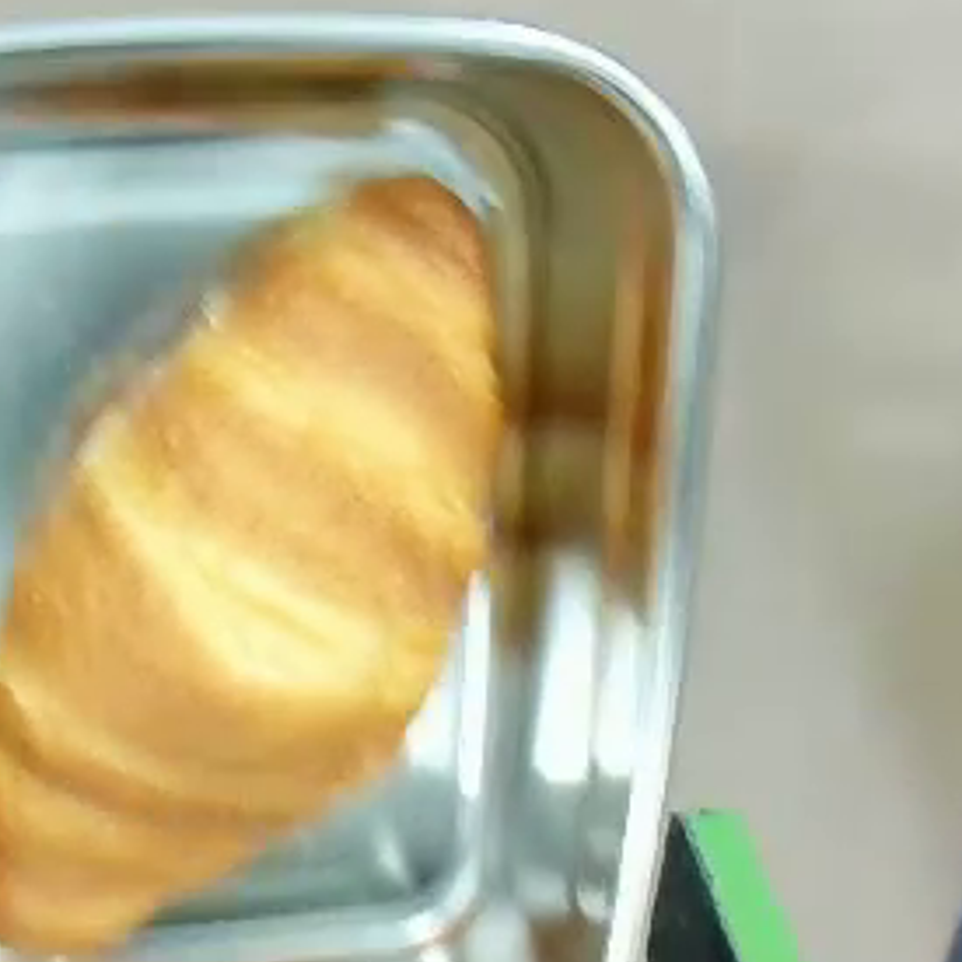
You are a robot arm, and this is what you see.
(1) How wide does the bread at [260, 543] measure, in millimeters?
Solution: The bread at [260, 543]: about 62 mm.
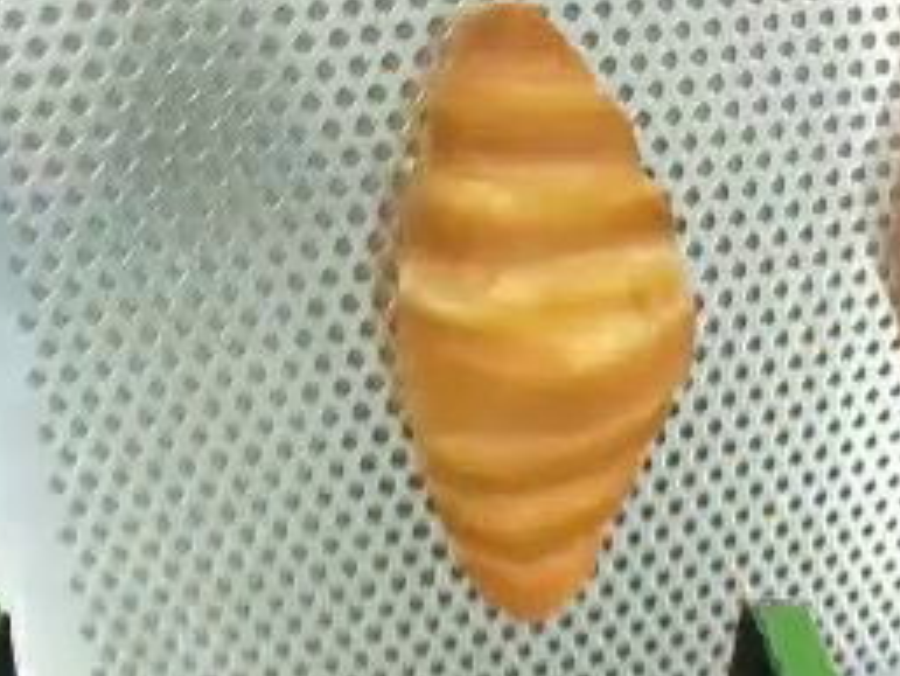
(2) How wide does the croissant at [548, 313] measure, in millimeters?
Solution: The croissant at [548, 313]: about 67 mm.
